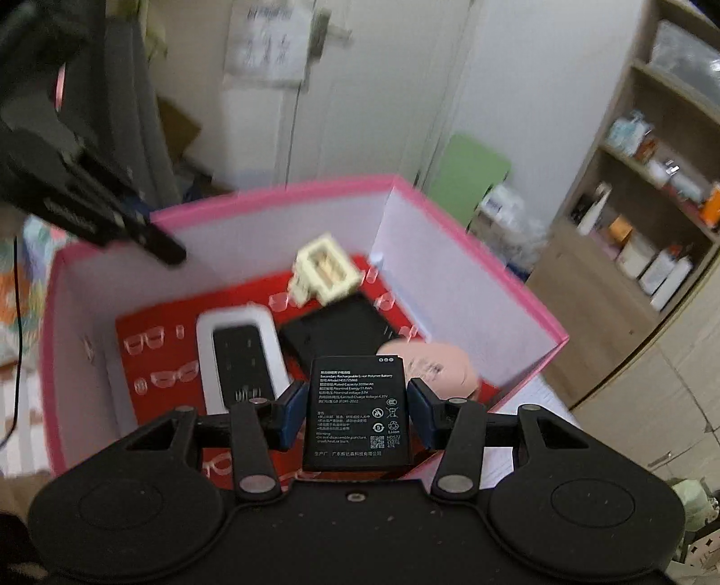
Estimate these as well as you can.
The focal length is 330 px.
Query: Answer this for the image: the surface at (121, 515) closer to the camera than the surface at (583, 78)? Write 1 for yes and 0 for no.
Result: 1
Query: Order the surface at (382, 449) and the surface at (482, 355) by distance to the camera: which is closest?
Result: The surface at (382, 449), by the look of it.
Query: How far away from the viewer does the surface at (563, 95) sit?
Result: Roughly 96.7 cm from the viewpoint.
